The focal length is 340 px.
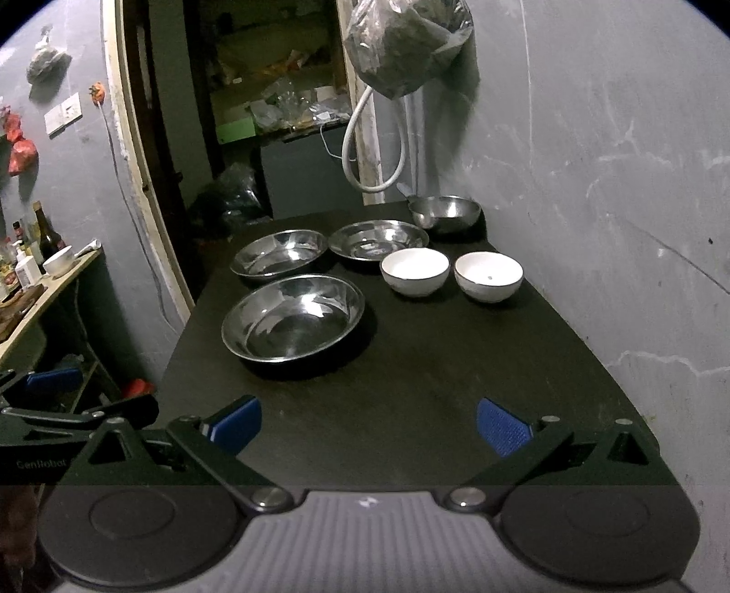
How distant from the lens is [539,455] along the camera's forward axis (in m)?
0.07

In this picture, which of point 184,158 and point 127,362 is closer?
point 127,362

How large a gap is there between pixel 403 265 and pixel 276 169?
3.346ft

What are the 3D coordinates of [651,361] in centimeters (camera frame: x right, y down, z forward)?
(25.0, 4.0, 22.7)

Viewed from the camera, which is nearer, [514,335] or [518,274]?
[514,335]

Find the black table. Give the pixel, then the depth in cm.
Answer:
(456,364), 32.3 cm

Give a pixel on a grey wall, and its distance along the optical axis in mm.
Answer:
(616,183), 234 mm

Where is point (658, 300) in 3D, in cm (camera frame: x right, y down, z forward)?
(24.2, -1.3, 21.3)

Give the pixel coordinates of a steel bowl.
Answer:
(445,212)

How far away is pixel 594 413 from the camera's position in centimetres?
24.6

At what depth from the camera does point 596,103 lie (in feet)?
0.72

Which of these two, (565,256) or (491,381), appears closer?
(491,381)

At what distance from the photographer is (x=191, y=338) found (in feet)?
1.32

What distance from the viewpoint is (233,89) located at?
1617 millimetres

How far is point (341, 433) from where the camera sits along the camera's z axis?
0.27m

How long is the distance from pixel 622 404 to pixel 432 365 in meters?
0.20

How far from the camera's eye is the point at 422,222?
53.6 centimetres

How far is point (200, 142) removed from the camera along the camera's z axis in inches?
67.71

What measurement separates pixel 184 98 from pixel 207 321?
195.0cm

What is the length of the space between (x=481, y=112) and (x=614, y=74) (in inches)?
11.59
